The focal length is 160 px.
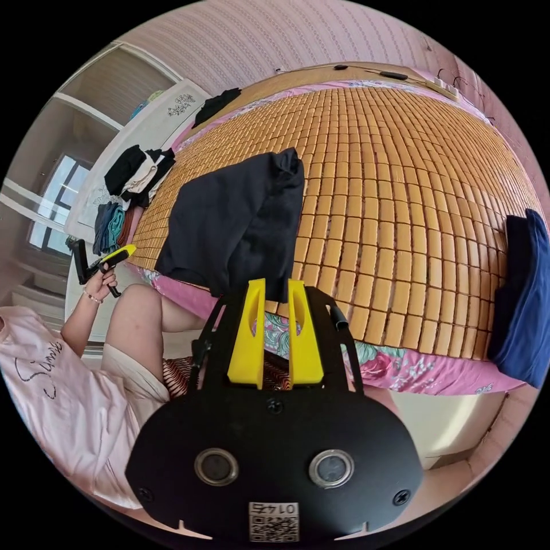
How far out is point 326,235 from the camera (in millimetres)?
213

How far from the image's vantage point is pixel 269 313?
224mm

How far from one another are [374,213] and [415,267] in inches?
3.56

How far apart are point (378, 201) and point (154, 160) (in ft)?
3.208

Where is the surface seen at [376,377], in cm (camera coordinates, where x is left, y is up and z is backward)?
(-12.9, -12.2, -15.8)

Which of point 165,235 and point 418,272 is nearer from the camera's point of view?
point 418,272

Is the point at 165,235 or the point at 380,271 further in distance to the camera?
the point at 165,235

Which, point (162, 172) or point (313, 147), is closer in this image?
point (313, 147)

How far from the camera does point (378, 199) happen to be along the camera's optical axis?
0.188 m

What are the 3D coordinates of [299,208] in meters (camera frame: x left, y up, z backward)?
(-0.037, 0.111, -0.230)

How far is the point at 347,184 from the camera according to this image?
213mm

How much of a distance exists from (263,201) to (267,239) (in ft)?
0.245

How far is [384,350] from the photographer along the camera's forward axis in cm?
15.3

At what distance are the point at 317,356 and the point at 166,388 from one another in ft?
1.461

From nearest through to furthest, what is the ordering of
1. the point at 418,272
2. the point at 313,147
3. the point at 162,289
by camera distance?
the point at 418,272 < the point at 313,147 < the point at 162,289

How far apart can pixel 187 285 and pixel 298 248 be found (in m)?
0.250

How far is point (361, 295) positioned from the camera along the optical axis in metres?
0.178

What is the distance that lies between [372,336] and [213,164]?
621mm

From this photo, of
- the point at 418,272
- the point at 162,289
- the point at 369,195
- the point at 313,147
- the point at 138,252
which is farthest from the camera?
the point at 138,252

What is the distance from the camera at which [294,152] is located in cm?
25.7

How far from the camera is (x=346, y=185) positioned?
0.213 m

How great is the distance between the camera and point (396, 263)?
0.165m

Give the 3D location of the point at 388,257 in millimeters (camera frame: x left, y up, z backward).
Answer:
(-141, 29, -171)
